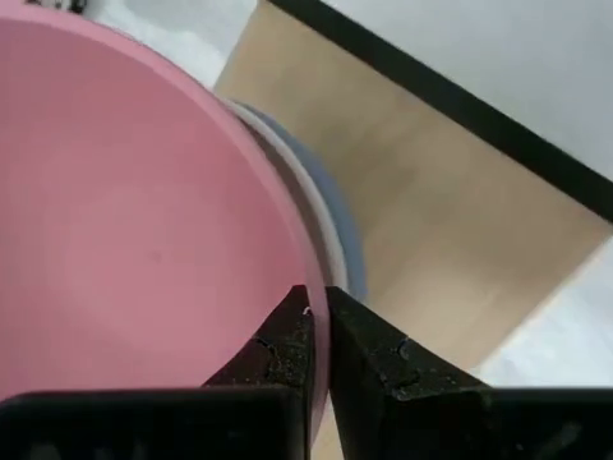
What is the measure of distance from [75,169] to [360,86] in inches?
5.46

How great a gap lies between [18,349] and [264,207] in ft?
0.35

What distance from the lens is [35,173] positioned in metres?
0.13

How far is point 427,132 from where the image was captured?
200 mm

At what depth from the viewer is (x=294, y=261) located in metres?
0.12

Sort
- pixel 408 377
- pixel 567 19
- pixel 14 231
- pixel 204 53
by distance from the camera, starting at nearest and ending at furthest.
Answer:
pixel 408 377
pixel 14 231
pixel 567 19
pixel 204 53

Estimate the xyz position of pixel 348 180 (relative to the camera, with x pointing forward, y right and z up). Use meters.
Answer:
(0.214, 0.021, 0.025)

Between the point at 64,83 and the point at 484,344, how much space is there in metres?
0.19

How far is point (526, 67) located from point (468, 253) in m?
0.20

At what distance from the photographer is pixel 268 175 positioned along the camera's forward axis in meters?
0.09

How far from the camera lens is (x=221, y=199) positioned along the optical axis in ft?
0.41

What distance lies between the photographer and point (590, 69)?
301 millimetres

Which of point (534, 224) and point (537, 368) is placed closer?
point (534, 224)

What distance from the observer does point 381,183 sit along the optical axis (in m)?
0.21

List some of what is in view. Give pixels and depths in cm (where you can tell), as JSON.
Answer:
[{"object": "grey-blue bowl", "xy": [345, 230]}, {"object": "shelf", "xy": [468, 230], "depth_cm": 19.6}]

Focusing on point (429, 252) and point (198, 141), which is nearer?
point (198, 141)

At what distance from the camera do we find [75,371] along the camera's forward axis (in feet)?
0.47

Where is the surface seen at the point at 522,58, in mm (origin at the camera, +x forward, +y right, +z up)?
(316, 159, 127)
